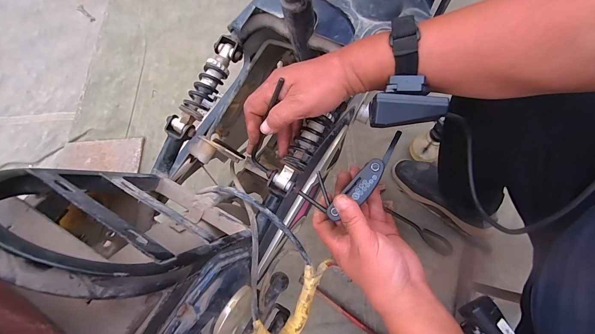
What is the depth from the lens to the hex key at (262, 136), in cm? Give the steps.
Edges: (280, 77), (264, 172)
Physical size across the view ≈ 11.3 cm
Size in pixels = √((280 − 264)² + (172 − 77)²) = 96 px
Focal length ≈ 280 px
Distance = focal length × physical size / size in pixels = 280 × 11.3 / 96 = 33.0 cm
